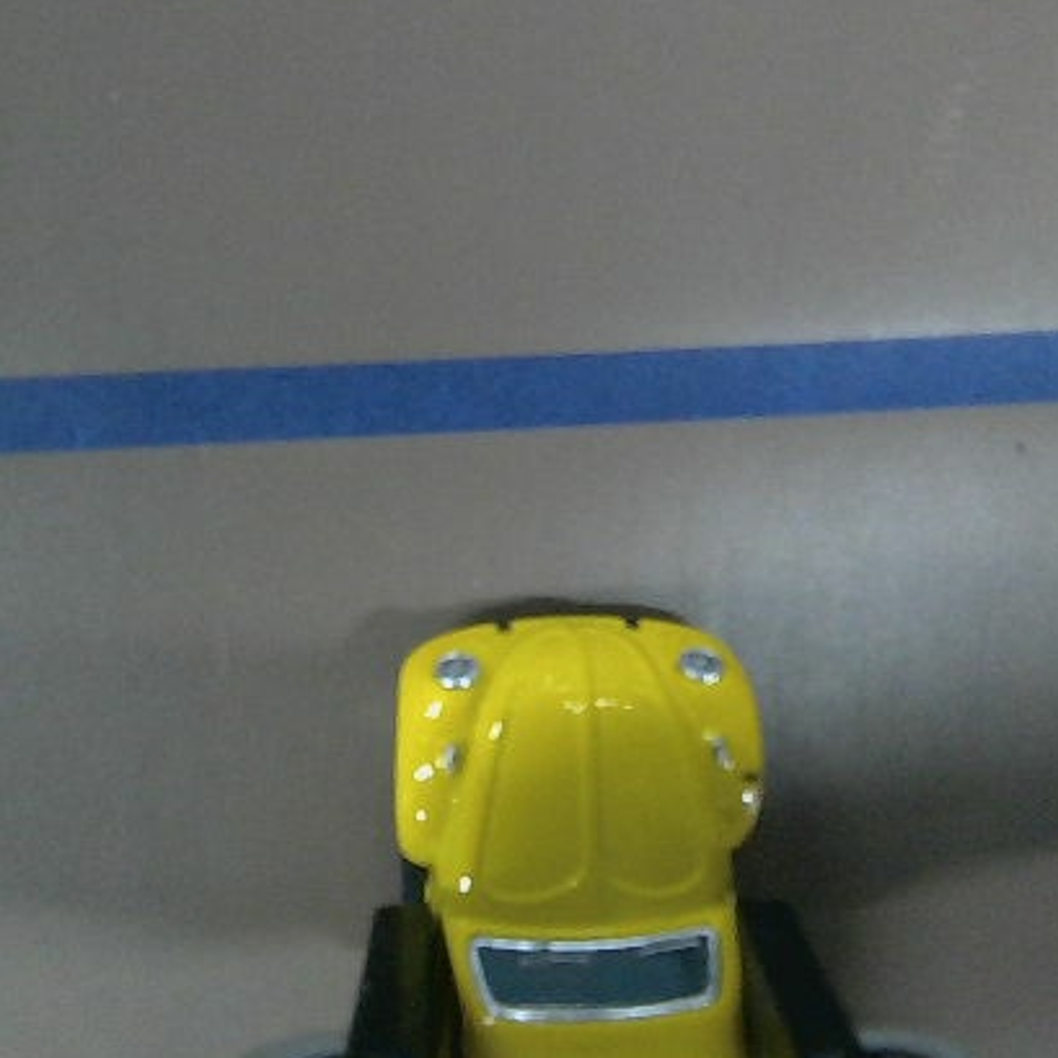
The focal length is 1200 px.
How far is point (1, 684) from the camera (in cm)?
16.7
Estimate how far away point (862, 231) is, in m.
0.170
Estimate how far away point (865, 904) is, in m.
0.182
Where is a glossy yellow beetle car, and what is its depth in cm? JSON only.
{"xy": [578, 751], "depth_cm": 14.5}
